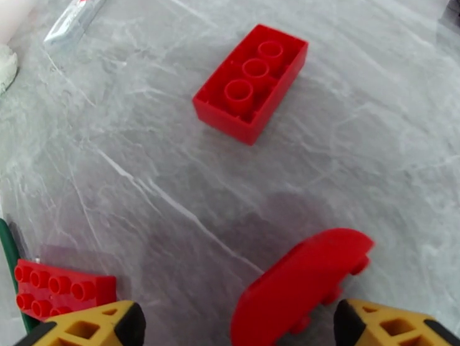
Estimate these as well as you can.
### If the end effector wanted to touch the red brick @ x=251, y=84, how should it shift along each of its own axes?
Right: 3 mm, then up: 73 mm, then forward: 71 mm

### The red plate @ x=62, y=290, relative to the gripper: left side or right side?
left

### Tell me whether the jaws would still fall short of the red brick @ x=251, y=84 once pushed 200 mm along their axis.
No

